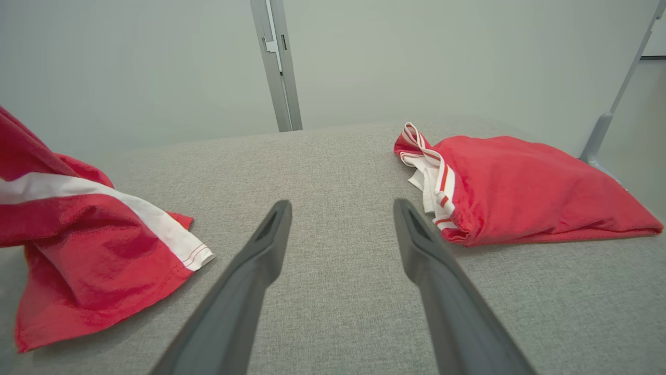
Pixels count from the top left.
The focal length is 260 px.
What's the length of the vector from pixel <165, 160> to pixel <175, 85> (cm)? Digits only. Answer: 35.0
Give me the range from the camera to pixel <270, 13>. Answer in cm. Digits only. Answer: 55.8
In terms of distance to the camera, which is greater: pixel <175, 85> or pixel <162, 312>? Answer: pixel <175, 85>
Pixel <66, 327> and pixel <165, 160>: how much farther off is the second one (cm)? Digits only. Answer: 21.9
Would you say pixel <240, 29> or pixel <586, 352> is farther from the camera? Answer: pixel <240, 29>
